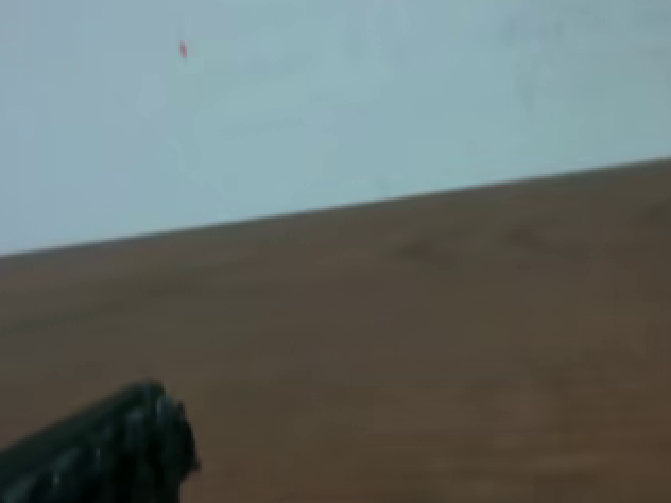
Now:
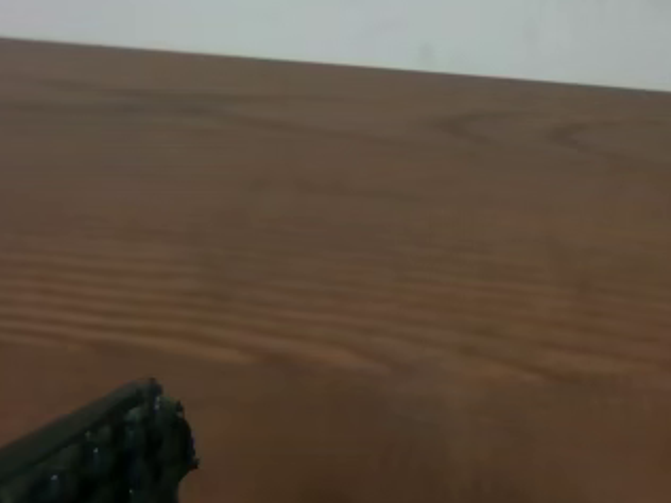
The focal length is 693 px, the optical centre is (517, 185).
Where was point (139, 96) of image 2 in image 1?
[126, 289]
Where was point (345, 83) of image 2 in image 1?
[313, 230]
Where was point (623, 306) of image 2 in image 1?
[597, 395]
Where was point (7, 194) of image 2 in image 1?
[21, 417]
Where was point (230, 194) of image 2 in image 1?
[225, 368]
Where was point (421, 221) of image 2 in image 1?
[403, 354]
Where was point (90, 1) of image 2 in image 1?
[65, 207]
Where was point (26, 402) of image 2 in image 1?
out of view
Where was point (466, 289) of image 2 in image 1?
[453, 413]
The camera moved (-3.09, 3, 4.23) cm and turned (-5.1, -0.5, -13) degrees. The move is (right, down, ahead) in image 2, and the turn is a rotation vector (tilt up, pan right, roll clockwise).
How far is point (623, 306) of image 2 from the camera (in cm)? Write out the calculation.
Same point in image 1: (597, 395)
Lens distortion: small
With the camera's turn undone = (597, 395) rotated by (5.1, 0.5, 13) degrees = (560, 343)
Disparity in x = 560 - 623 = -63 px
Pixels from centre = 560 - 517 = 43 px
Depth = (focal length × move right - pixels from centre × move ahead) / disparity = (693 × (-3.09) - 43 × 4.23) / (-63) = (-2141.37 - 181.89) / (-63) = -2323.26 / (-63) = 36.9 cm
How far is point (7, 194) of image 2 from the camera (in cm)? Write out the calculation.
Same point in image 1: (21, 417)
Lens distortion: too large to triangulate
Depth ≈ 40.4 cm
